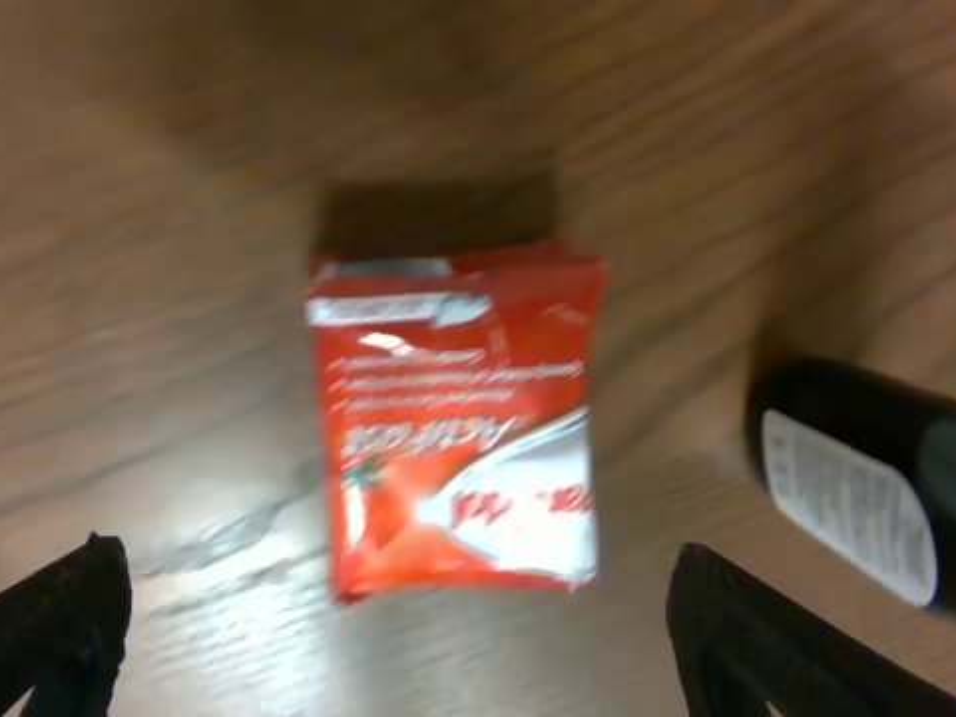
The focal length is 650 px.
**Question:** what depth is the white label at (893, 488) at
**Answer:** Approximately 144 millimetres.

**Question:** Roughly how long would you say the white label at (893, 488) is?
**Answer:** Around 53 millimetres, longest side.

